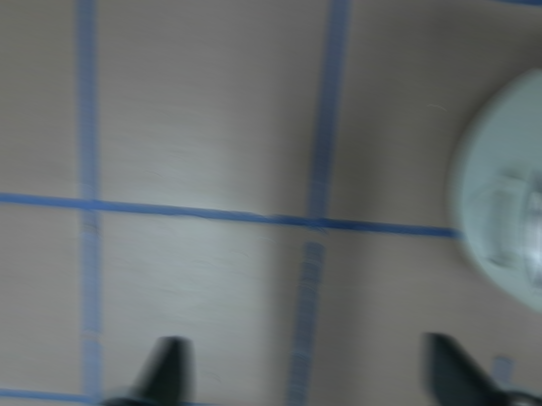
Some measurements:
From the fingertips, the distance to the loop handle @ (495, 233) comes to 8.9 in.
